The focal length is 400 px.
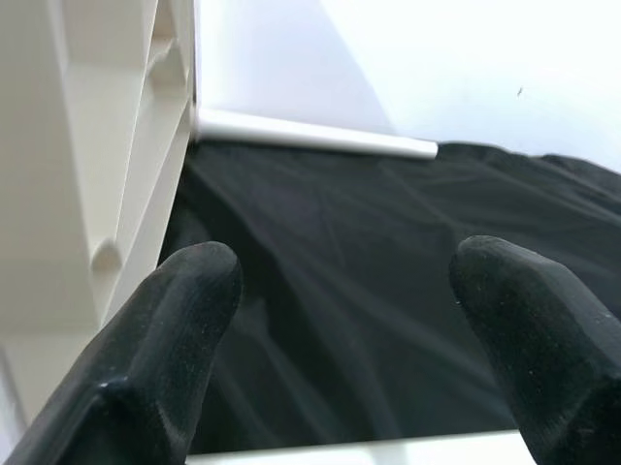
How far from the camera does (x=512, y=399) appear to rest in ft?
0.253

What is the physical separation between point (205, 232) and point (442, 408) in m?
0.254

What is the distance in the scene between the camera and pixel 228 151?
0.546 m

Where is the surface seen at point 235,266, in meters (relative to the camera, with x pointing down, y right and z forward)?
(0.008, -0.019, 0.093)

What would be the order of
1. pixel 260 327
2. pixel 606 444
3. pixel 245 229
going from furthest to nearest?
pixel 245 229 → pixel 260 327 → pixel 606 444

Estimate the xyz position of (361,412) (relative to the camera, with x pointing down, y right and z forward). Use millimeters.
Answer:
(105, 27, 230)

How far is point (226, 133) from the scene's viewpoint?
550mm

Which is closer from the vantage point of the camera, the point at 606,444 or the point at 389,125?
the point at 606,444

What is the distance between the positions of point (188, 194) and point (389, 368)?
0.287 metres

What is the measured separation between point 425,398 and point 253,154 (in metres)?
0.409

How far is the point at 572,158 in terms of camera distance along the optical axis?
73.5cm

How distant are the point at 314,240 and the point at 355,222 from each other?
70mm

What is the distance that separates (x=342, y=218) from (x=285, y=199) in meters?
0.070

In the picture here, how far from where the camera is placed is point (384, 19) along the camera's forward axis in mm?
556

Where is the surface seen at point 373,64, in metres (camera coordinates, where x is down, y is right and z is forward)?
(-0.247, 0.086, 0.578)

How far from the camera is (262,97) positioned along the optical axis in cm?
56.4

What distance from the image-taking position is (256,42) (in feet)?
1.757

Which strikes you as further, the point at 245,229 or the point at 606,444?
the point at 245,229

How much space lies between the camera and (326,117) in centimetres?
59.6

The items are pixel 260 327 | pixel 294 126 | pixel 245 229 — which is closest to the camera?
pixel 260 327

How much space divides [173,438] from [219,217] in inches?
13.91

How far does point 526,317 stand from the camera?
0.070 meters

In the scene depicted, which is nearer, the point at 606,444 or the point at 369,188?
the point at 606,444
